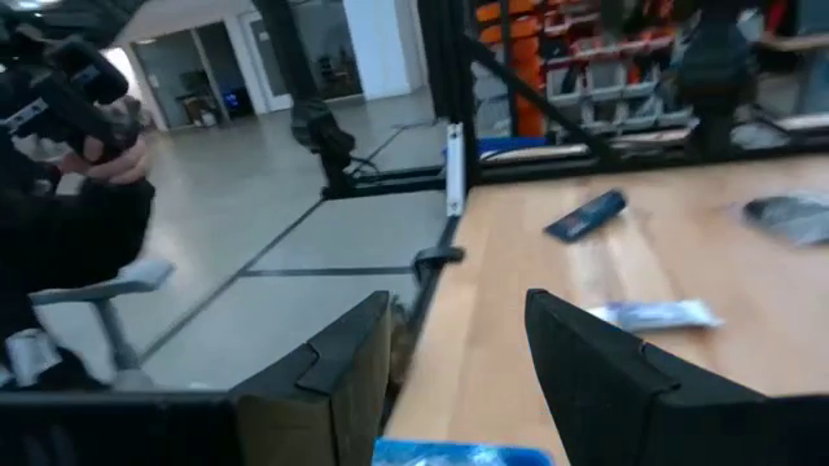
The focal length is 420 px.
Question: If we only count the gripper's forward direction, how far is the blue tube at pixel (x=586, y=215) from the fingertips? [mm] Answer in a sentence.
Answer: Ignoring sideways offset, the blue tube at pixel (x=586, y=215) is ahead of the fingertips along the gripper's axis by 386 mm.

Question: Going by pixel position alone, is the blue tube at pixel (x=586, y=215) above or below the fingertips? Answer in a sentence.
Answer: In the photo, the blue tube at pixel (x=586, y=215) is above the fingertips.

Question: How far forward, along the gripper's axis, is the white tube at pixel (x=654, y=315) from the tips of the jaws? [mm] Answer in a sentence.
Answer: The along-axis distance from the fingertips to the white tube at pixel (x=654, y=315) works out to 191 mm.

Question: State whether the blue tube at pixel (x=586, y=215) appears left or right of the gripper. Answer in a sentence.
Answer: From the hand's current position, the blue tube at pixel (x=586, y=215) is to the right.

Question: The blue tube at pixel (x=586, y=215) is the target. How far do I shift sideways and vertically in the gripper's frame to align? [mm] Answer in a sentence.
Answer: To line the gripper up with the blue tube at pixel (x=586, y=215) in its own frame, it should move 194 mm to the right and 99 mm down.

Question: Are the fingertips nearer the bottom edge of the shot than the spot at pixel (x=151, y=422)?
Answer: No.

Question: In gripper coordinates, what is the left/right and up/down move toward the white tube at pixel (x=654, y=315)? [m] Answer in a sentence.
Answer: To line the gripper up with the white tube at pixel (x=654, y=315) in its own frame, it should move 0.179 m to the right and 0.119 m down.

